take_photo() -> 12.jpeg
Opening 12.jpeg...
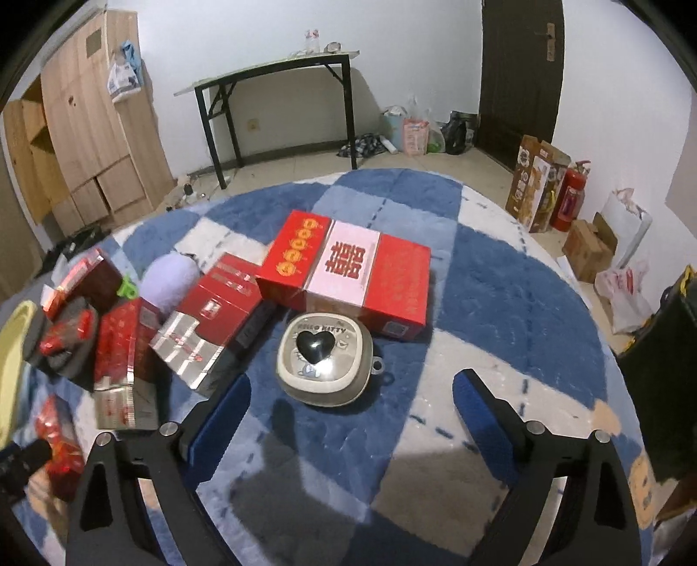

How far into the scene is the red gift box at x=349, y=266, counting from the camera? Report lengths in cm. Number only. 14.5
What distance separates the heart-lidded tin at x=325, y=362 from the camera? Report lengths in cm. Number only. 11.9
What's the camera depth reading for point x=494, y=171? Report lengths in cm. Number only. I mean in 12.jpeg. 142.3
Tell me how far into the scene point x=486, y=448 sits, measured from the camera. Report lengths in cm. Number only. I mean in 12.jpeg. 7.4
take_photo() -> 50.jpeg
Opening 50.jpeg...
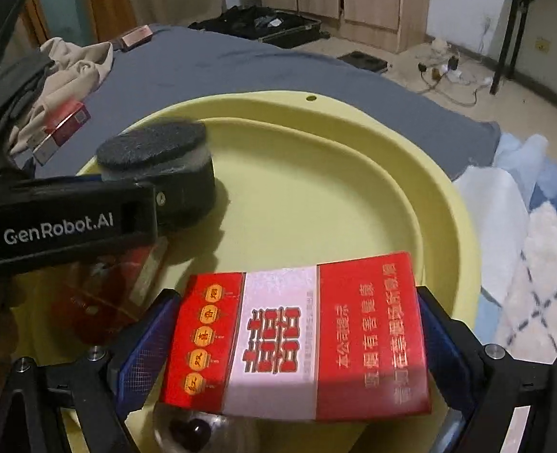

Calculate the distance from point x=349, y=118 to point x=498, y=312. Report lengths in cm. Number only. 14.3
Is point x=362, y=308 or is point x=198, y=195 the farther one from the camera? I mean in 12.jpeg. point x=198, y=195
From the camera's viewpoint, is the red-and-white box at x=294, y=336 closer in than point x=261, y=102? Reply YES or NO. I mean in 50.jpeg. YES
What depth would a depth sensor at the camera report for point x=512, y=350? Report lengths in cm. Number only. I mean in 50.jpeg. 10.5
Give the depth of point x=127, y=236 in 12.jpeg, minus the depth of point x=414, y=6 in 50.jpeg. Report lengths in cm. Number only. -88.0
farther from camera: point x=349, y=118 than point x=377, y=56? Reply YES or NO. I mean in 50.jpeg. NO
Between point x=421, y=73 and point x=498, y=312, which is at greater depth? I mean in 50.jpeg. point x=421, y=73
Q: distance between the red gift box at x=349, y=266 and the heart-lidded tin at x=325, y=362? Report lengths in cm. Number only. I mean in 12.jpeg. 5.4
